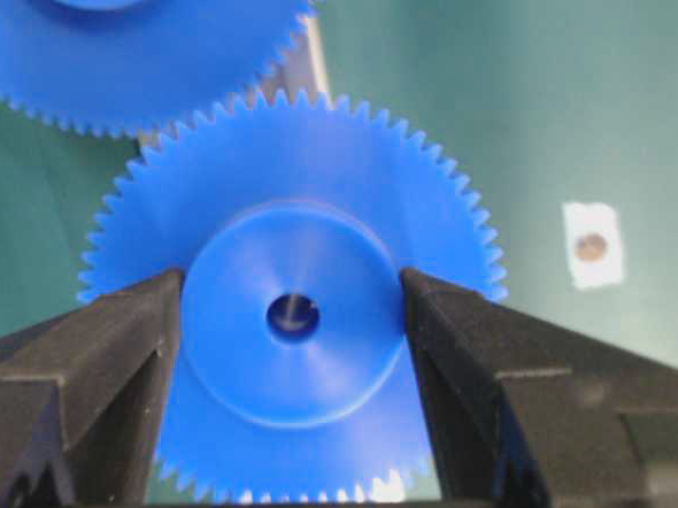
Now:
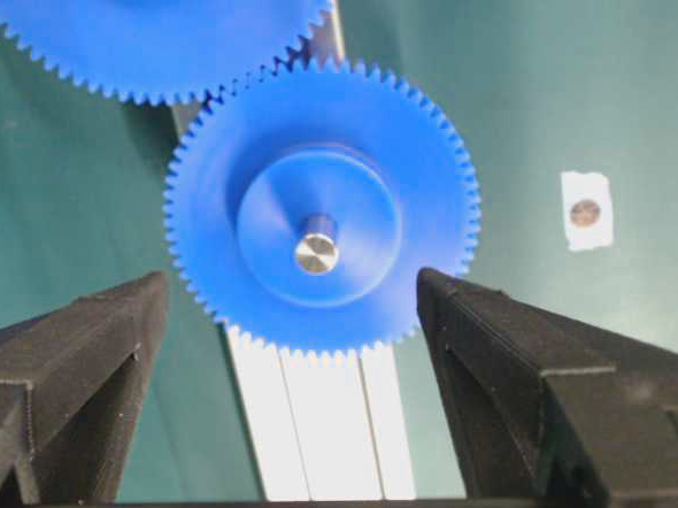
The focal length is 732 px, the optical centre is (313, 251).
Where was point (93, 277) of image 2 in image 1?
hidden
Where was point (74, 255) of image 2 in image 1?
[40, 297]
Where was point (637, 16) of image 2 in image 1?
[645, 36]
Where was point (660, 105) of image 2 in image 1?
[671, 131]
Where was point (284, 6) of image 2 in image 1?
[252, 32]
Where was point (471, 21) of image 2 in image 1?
[464, 43]
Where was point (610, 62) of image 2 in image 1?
[616, 86]
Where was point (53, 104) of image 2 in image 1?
[14, 136]
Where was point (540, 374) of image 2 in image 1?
on the gripper
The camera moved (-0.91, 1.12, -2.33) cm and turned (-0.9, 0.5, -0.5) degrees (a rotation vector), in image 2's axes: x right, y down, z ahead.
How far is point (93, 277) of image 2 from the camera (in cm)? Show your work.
Same point in image 1: hidden, so can't triangulate
Depth by eye ≈ 32.2 cm
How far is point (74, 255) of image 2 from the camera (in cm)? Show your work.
Same point in image 1: (40, 297)
Lens distortion: small
Corrected for the turn = (40, 297) rotated by (0.9, -0.5, 0.5) degrees = (33, 283)
Disparity in x = 33 − 74 = -41 px
Pixels from centre = 33 − 313 = -280 px
Depth = (focal length × move right − pixels from centre × move ahead) / disparity = (732 × (-0.91) − (-280) × (-2.33)) / (-41) = (-666.12 − 652.4) / (-41) = -1318.52 / (-41) = 32.2 cm
